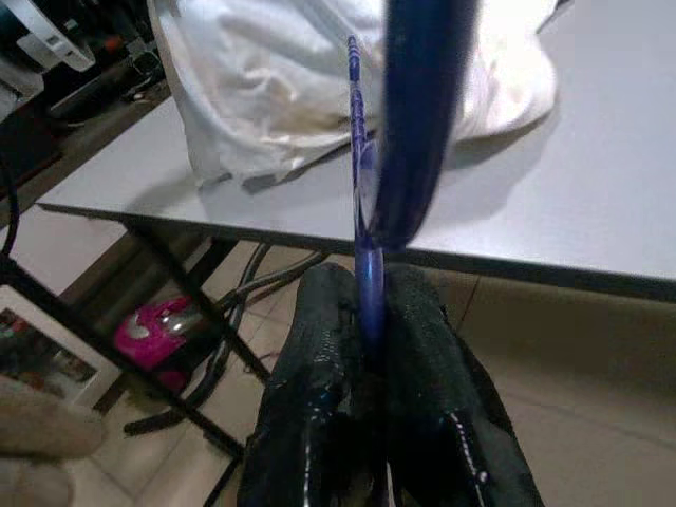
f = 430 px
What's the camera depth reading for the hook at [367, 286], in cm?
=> 7.7 cm
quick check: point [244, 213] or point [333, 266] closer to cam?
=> Point [333, 266]
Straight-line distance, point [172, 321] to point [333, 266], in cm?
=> 117.8 cm
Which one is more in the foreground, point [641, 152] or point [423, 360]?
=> Point [423, 360]
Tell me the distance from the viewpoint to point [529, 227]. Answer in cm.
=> 23.2 cm
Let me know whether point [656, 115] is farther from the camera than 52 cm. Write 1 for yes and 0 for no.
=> 0
